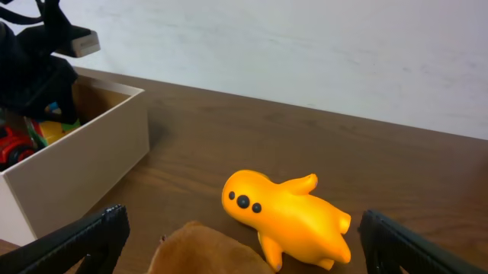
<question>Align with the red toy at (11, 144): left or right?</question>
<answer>Left.</answer>
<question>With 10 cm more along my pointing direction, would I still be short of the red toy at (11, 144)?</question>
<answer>Yep.</answer>
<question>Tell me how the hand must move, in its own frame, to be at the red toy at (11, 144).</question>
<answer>28.2 cm to the left, 6.3 cm down, 19.3 cm forward.</answer>
